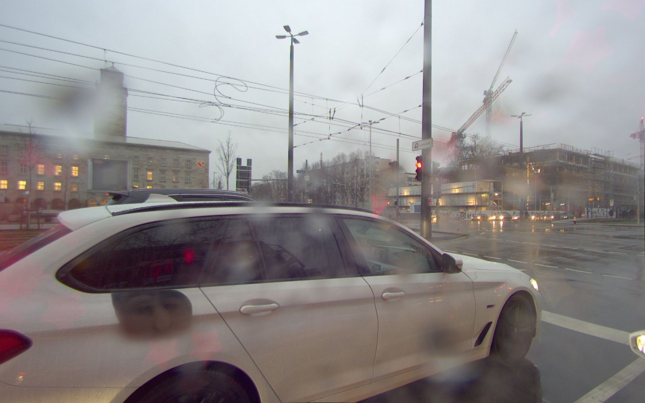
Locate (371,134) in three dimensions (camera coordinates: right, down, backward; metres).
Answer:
(2.14, -3.04, -15.15)

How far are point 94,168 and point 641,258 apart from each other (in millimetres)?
55106

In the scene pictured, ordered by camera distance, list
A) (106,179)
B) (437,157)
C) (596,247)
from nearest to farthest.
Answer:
(596,247)
(437,157)
(106,179)

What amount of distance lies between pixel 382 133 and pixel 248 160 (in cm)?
3032

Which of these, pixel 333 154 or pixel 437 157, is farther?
pixel 333 154

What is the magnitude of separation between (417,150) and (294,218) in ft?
44.2

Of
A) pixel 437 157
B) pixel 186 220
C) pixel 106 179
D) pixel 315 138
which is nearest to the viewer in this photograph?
pixel 186 220

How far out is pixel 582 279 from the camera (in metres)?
6.79

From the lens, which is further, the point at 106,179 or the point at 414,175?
the point at 106,179

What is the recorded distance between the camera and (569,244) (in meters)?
12.2

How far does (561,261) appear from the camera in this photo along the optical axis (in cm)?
855

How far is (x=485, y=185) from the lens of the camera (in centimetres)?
7200

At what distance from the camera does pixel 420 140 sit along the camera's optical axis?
14746 mm

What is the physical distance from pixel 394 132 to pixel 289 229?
1356 cm

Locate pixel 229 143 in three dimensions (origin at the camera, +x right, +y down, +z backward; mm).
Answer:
(-6497, -3979, -22557)

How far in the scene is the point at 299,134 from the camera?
2310 centimetres

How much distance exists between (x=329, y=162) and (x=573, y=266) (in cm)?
1694

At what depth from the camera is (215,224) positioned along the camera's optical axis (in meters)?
2.02

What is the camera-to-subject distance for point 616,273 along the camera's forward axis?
23.9 ft

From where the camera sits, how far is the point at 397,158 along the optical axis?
15.8 meters

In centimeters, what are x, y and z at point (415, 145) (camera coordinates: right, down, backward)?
(407, -253, -1488)

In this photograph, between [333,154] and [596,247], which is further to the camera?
[333,154]

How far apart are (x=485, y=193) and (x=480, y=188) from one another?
4.88 m
